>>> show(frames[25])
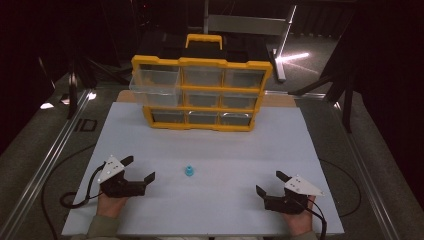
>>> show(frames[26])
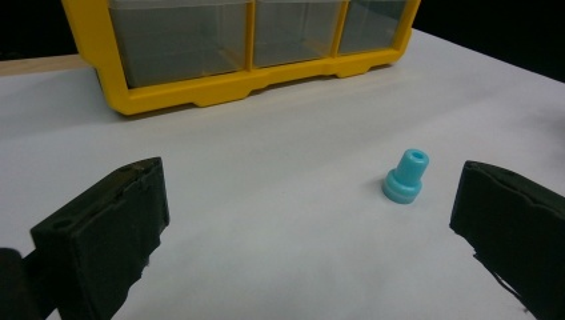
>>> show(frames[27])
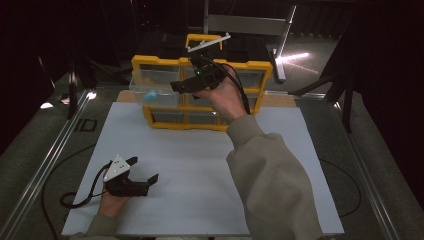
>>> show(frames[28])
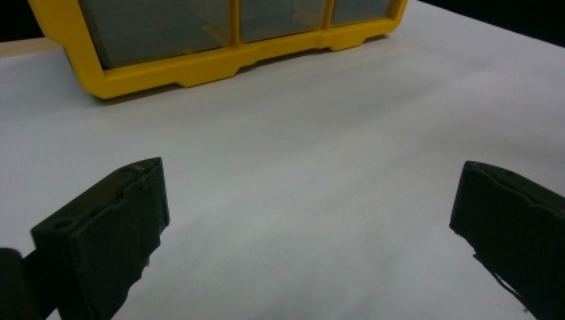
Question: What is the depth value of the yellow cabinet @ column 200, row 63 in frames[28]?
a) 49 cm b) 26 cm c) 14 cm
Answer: b) 26 cm

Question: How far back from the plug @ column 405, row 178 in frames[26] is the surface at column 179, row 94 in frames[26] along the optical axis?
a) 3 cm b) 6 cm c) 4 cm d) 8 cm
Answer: b) 6 cm

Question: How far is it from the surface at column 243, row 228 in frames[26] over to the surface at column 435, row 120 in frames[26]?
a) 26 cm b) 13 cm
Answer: a) 26 cm

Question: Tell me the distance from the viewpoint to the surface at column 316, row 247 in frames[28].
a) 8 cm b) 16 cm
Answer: b) 16 cm

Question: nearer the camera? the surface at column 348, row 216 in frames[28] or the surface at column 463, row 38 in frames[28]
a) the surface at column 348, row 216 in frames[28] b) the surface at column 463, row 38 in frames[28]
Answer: a) the surface at column 348, row 216 in frames[28]

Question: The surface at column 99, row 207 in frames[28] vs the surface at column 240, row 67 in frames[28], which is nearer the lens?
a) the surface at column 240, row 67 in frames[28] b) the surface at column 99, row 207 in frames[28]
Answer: b) the surface at column 99, row 207 in frames[28]

